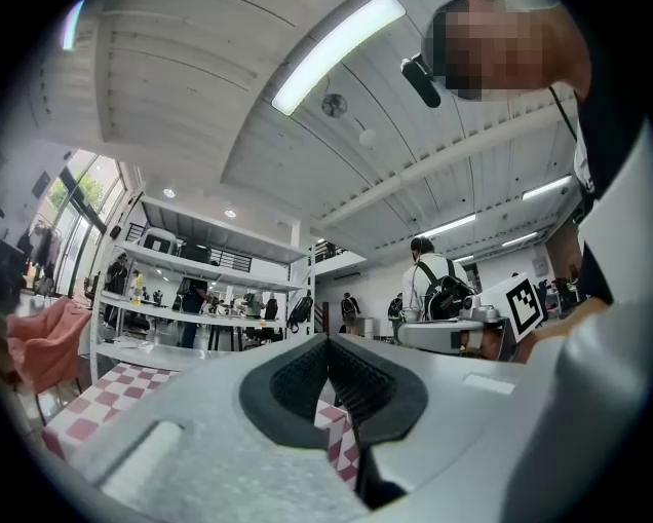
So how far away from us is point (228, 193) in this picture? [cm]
203 centimeters
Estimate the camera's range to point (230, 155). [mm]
1700 millimeters
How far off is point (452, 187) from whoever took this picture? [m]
2.13 meters
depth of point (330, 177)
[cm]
220 centimeters
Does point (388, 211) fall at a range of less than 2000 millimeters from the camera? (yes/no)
No
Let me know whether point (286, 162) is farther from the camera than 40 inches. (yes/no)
Yes
